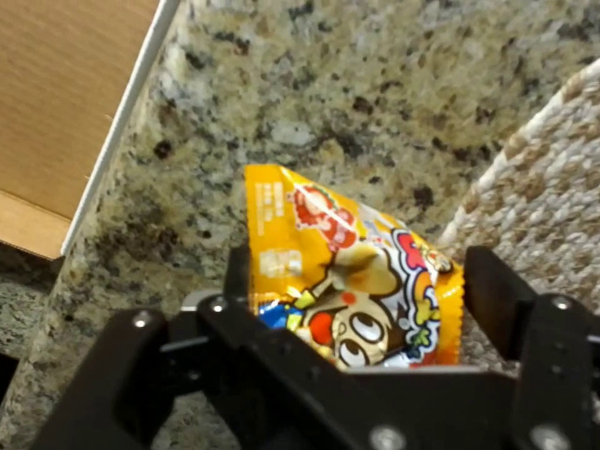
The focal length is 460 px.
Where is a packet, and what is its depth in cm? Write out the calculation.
Pixel: (354, 283)
Endpoints: (249, 239), (459, 334)
Size in the image = sqrt((459 - 249)^2 + (334 - 239)^2) = 230 px
Actual size ≈ 7.5 cm
Depth = focal length * actual size / size in the image = 460 * 7.5 / 230 = 15.0 cm
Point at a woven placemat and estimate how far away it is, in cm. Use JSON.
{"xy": [567, 205], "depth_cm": 17.7}
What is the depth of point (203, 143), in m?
0.169
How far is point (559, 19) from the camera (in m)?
0.150
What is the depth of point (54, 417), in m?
0.082
